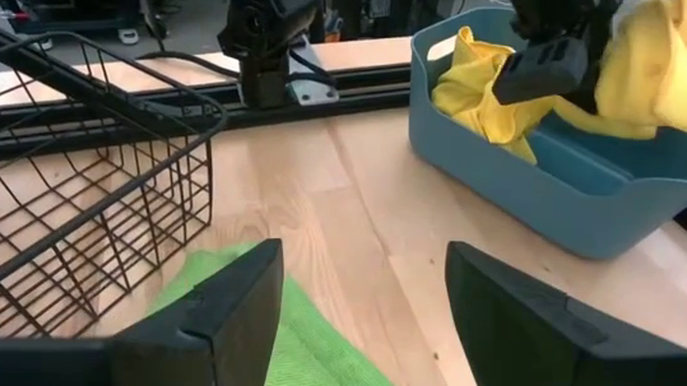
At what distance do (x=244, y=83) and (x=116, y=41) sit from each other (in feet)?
7.231

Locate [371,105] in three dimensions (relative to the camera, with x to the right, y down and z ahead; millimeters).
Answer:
(33, -107, 500)

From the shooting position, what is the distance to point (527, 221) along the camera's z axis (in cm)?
38.1

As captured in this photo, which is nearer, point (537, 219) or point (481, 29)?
point (537, 219)

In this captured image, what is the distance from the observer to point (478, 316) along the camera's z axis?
8.9cm

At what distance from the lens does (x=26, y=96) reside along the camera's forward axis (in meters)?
0.452

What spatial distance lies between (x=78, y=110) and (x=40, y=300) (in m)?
0.218

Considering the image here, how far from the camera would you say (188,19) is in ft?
7.947

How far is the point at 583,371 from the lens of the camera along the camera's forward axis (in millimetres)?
60

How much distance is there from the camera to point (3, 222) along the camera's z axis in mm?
349

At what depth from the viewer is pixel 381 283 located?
338 mm

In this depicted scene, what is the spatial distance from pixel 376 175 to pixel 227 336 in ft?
1.214

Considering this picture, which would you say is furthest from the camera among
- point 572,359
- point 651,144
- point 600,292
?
point 651,144

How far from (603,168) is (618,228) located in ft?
0.487

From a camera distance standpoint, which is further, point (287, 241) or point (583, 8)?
point (287, 241)

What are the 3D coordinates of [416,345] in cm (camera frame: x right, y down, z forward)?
(5.2, 11.1, 30.4)

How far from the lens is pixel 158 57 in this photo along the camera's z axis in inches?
21.82
